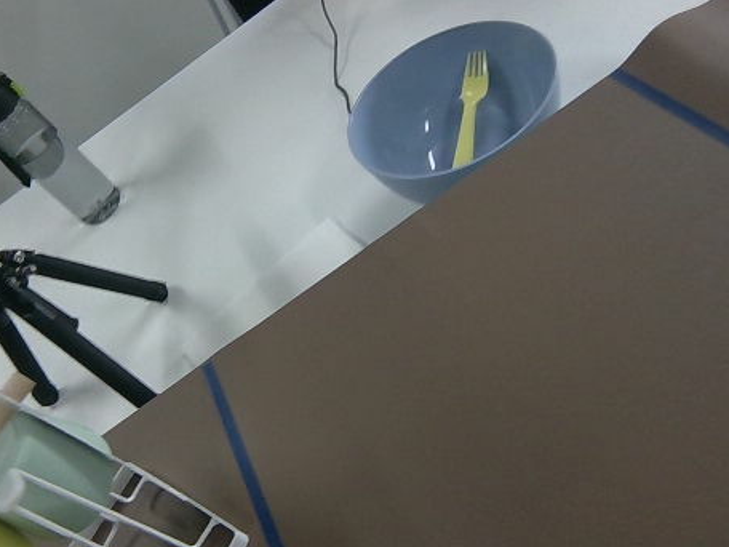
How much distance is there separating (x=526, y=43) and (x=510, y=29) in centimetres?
2.4

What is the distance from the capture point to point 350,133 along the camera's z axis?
697mm

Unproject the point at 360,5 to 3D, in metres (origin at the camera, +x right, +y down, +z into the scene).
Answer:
(-0.006, -0.374, 1.045)

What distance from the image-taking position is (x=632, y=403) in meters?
0.42

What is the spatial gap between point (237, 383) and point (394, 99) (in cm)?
33.1

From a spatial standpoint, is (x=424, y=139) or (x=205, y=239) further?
(x=205, y=239)

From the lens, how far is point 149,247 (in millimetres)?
913

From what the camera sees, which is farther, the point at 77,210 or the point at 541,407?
the point at 77,210

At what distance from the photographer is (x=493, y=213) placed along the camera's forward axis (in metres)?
0.56

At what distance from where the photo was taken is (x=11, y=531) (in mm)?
426

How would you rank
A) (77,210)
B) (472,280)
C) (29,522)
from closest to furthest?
1. (29,522)
2. (472,280)
3. (77,210)

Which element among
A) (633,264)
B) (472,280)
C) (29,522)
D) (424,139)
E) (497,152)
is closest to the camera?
(29,522)

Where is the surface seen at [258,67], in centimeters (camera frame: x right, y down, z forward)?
(-15.3, -29.5, 106.4)

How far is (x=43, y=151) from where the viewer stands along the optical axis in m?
0.90

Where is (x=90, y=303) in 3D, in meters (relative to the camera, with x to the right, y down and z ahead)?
(-0.335, 0.036, 0.892)

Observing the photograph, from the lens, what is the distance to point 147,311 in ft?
2.74

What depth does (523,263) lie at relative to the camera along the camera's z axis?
0.52 metres

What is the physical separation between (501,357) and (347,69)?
0.58 m

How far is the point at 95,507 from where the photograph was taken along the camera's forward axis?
45.6 centimetres

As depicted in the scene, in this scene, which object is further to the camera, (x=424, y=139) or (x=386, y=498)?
(x=424, y=139)

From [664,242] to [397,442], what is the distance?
0.690 ft

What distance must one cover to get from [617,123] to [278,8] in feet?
2.43

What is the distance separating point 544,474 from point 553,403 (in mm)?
44
